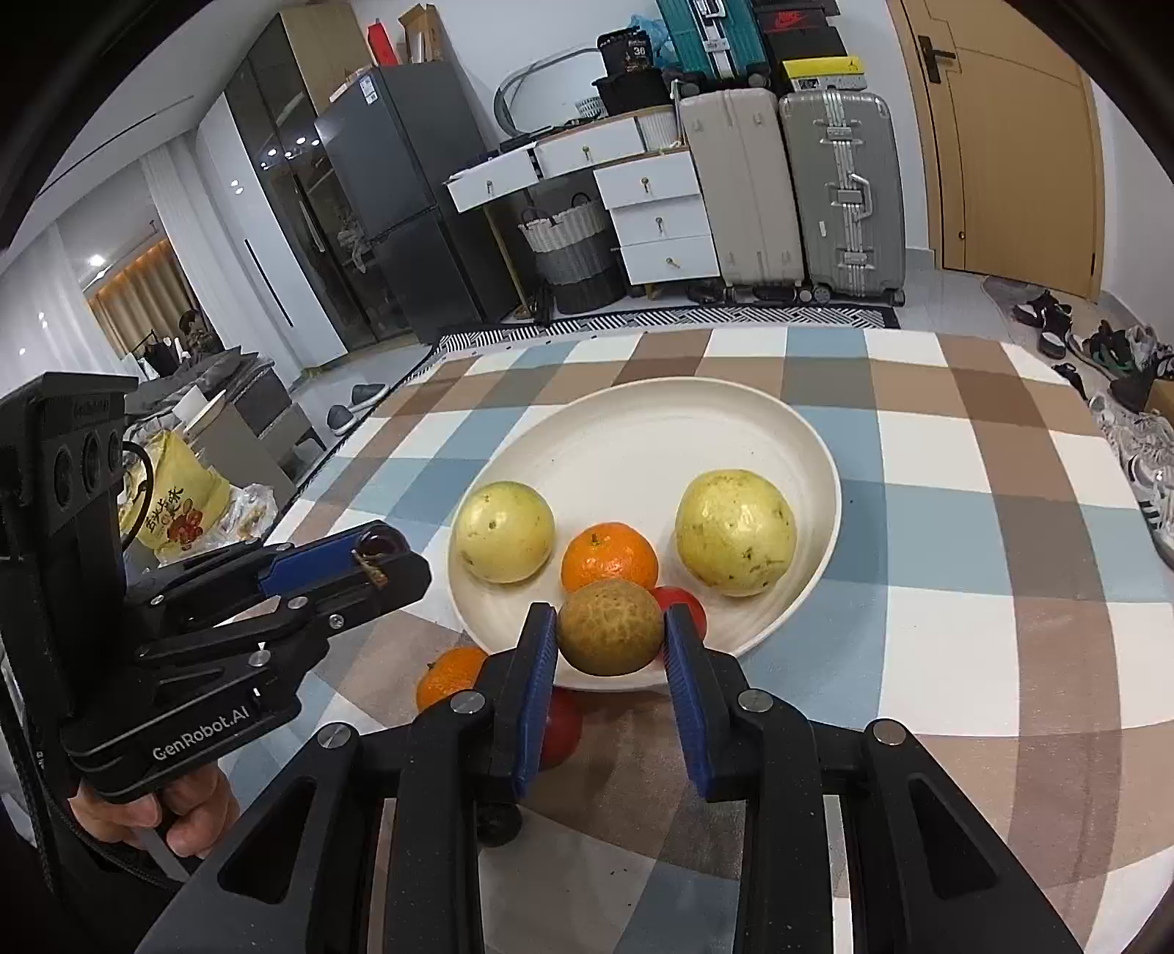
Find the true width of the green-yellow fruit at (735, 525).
~5.2 cm

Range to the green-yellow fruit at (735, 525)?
~17.6 cm

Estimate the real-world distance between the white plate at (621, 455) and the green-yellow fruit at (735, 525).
~13.7 cm

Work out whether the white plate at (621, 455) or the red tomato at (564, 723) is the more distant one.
the white plate

